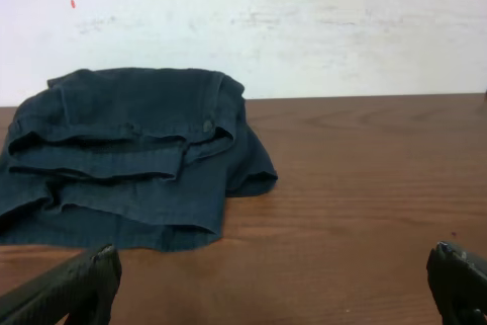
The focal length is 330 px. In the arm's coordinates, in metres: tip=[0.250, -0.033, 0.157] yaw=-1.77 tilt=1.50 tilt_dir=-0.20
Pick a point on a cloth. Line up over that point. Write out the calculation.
Cloth: pixel (130, 149)
Spot straight below the gripper: below the picture
Gap right in the picture ~ -0.154 m
Gap up in the picture ~ 0.240 m
Picture right, in the arm's axes = (cos(yaw), sin(yaw)) = (cos(-1.77), sin(-1.77)) = (-0.198, -0.980)
Picture up, in the arm's axes = (-sin(yaw), cos(yaw)) = (0.980, -0.198)
Move = gap right * picture right + gap up * picture up = -0.154 * (-0.198, -0.980) + 0.240 * (0.980, -0.198) = (0.266, 0.103) m
Goal = tip + move = (0.250, -0.033) + (0.266, 0.103) = (0.516, 0.070) m
Length of the move = sqrt(0.266**2 + 0.103**2) = 0.285 m
Already lined up (within 0.02 m)? 0.285 >= 0.02, so no
